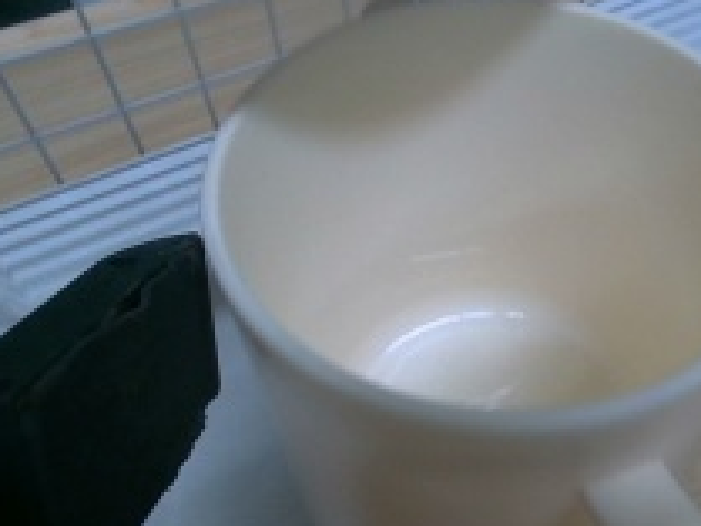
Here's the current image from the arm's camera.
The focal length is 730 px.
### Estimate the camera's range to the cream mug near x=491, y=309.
About 179 millimetres from the camera.

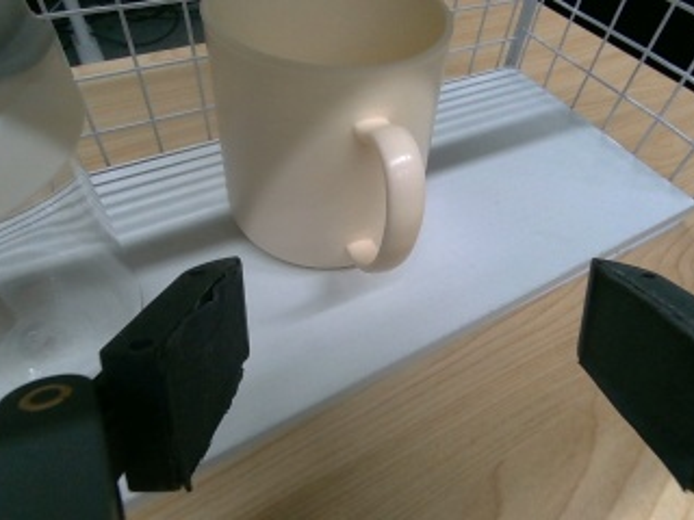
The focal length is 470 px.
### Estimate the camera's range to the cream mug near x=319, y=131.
About 144 millimetres from the camera.

